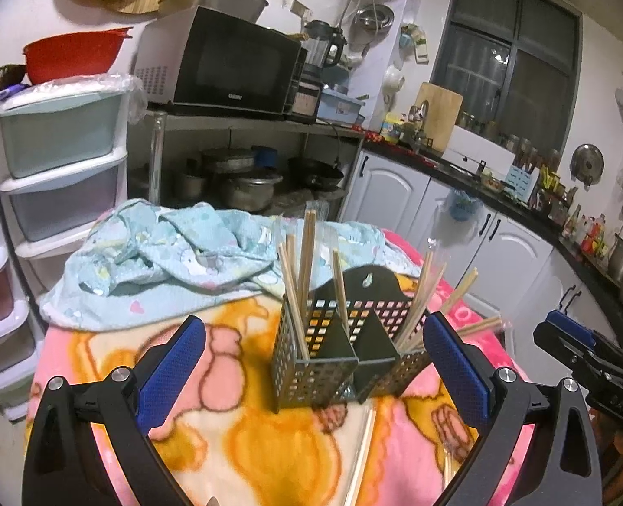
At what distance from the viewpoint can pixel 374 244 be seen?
2.084ft

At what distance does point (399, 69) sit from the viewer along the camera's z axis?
1544 mm

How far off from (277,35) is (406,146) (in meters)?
1.399

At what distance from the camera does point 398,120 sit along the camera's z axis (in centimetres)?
167.8

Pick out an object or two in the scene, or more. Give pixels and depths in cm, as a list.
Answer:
- chopsticks [306, 248]: 23.8 cm
- blue cloth [167, 256]: 37.3 cm
- caddy [333, 343]: 28.6 cm
- pink blanket [267, 438]: 23.3 cm

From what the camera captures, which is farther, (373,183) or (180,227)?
(373,183)

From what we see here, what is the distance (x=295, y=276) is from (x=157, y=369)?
189 millimetres

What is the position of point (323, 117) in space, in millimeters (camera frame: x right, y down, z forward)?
(56, -616, 1109)

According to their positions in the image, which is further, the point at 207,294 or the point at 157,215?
the point at 157,215

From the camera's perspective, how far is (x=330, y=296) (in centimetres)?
27.8

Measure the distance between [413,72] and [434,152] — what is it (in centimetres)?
63.9

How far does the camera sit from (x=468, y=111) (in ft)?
5.084

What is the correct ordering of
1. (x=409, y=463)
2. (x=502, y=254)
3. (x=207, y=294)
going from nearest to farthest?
(x=409, y=463) < (x=207, y=294) < (x=502, y=254)

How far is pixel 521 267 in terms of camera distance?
1.138 meters

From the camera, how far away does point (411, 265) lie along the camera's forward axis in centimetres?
64.2

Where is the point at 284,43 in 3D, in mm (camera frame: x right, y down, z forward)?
(-80, -623, 615)

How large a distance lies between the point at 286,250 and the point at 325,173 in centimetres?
123.0

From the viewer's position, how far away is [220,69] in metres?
0.527
